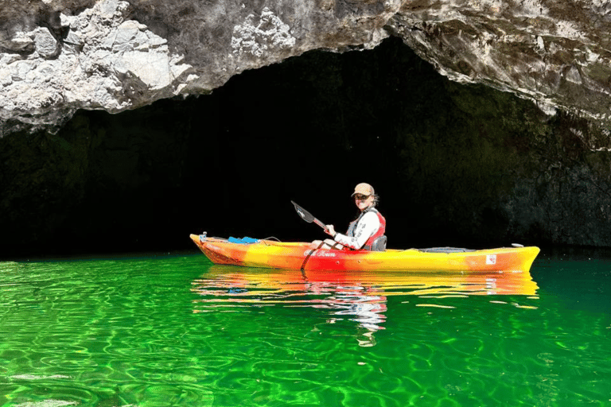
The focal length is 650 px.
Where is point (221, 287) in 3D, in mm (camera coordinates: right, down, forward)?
(-784, 784, 6090)

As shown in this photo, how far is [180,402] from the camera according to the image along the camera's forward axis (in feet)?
8.88

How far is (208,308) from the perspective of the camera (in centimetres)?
487

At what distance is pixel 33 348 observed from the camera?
11.7ft

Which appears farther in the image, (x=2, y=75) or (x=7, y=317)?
(x=2, y=75)

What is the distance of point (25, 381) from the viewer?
116 inches

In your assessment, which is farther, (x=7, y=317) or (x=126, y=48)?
(x=126, y=48)

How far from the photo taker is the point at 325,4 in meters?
6.63

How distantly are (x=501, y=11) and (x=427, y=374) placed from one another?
4.55m

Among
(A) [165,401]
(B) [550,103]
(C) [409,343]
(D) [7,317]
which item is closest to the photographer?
(A) [165,401]

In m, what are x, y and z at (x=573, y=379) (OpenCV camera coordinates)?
(1.23, 0.81, 2.99)

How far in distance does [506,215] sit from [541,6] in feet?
20.3

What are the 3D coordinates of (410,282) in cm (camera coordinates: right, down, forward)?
(102, 76, 628)

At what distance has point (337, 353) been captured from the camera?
3.42 meters

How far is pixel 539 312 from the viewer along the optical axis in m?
4.62

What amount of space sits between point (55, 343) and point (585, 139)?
8.58m

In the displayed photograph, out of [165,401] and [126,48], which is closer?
[165,401]

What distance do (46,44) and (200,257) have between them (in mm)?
3831

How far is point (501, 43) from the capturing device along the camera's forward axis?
730cm

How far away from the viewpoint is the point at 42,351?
3494 millimetres

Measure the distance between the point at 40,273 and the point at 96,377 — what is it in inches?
185

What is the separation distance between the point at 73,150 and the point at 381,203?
6.26 metres

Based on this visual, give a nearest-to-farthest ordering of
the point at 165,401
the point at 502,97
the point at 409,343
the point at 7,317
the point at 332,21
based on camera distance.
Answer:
1. the point at 165,401
2. the point at 409,343
3. the point at 7,317
4. the point at 332,21
5. the point at 502,97
